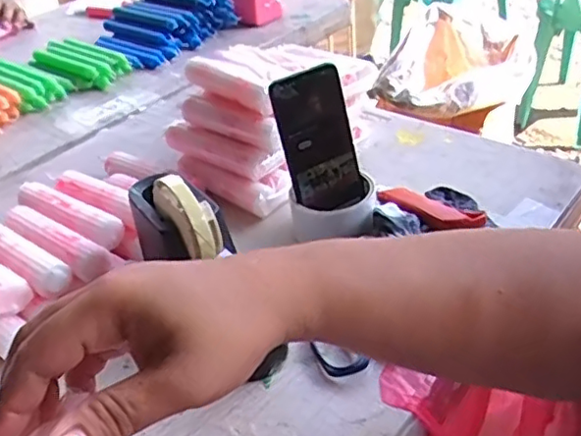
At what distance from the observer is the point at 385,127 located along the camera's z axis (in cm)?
81.1

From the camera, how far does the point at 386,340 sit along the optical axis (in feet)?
0.93

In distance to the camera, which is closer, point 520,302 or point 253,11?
point 520,302

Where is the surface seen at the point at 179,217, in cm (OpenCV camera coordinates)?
(-8.7, 0.0, 48.4)

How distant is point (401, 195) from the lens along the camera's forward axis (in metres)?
0.64

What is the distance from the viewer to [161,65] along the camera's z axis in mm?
1032

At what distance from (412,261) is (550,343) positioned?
76 millimetres

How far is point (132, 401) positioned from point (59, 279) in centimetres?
33.8

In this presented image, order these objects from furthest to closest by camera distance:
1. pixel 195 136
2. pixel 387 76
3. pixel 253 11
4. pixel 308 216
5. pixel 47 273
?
pixel 387 76, pixel 253 11, pixel 195 136, pixel 308 216, pixel 47 273

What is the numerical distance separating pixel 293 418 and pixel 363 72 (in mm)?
439

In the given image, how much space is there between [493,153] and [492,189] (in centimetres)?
7.1

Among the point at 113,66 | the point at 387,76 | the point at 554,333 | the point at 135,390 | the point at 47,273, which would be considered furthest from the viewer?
the point at 387,76

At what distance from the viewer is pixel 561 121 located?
2.25 meters

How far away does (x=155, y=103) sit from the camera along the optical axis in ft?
3.09

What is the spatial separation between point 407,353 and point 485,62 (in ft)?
4.34

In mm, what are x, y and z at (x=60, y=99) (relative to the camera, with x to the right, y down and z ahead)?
(-349, -179, 937)

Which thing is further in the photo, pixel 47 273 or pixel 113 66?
pixel 113 66

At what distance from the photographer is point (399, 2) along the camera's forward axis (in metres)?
2.54

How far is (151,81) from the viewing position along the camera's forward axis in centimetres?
100.2

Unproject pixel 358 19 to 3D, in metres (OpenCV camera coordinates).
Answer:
(0.305, -0.887, 2.741)

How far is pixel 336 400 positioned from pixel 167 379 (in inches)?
10.17

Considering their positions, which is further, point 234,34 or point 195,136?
point 234,34

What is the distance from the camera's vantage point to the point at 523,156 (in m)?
0.70
